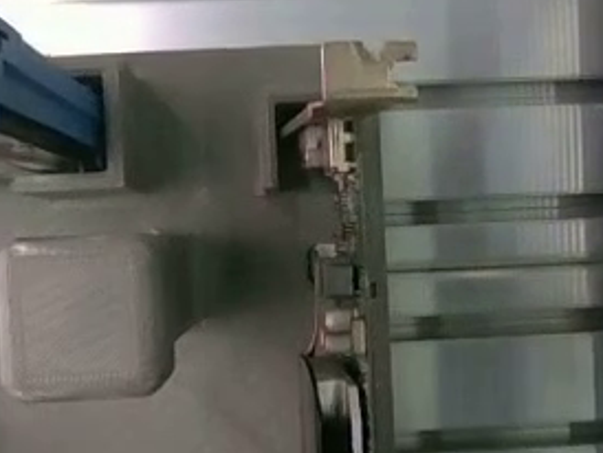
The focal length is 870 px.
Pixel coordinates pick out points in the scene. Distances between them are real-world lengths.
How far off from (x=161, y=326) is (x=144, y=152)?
0.144 metres

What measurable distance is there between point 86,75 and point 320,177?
80 mm

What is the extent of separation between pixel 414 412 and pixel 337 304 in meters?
0.093

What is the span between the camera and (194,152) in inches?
11.51

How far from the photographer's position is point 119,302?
0.150m

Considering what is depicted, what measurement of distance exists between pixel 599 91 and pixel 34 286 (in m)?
0.217

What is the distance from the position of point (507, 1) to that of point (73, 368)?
0.692ft

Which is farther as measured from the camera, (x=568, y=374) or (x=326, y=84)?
(x=568, y=374)

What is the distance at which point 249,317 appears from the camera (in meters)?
0.292

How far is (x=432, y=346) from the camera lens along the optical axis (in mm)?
299

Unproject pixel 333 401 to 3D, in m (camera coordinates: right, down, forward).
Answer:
(0.008, 0.044, 0.217)

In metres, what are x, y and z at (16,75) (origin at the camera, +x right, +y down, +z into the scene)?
(-0.059, -0.031, 0.184)

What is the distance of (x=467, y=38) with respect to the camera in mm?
299

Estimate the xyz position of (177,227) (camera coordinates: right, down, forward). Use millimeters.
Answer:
(-41, 1, 292)

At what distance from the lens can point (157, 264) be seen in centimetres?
15.4

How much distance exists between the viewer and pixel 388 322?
0.293 metres

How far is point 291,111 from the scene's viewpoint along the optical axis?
0.257 meters

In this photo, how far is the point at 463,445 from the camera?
0.980 feet

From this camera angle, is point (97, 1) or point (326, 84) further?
point (97, 1)

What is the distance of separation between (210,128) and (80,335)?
152 millimetres
